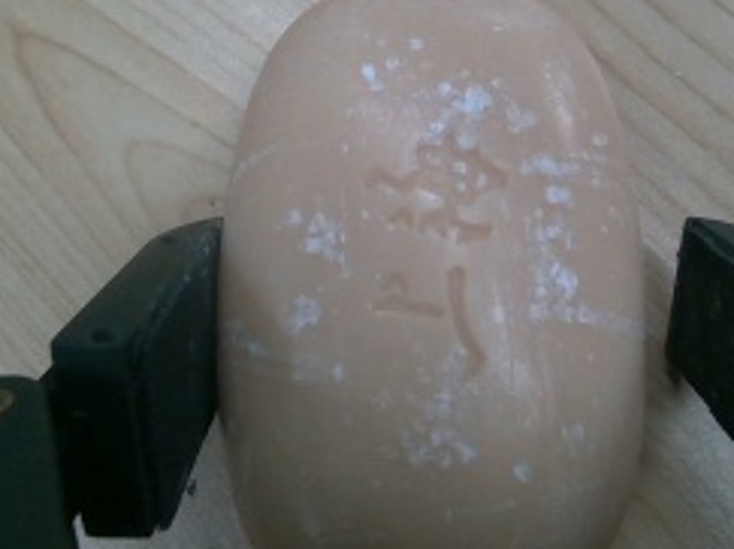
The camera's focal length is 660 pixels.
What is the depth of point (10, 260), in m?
0.108
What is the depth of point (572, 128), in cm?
7.6
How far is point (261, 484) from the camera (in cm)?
7.0
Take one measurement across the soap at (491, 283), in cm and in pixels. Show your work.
True size ≈ 4.8 cm
Opposite edges: (222, 283), (638, 283)
Size in the image = 638 - 222 = 416 px
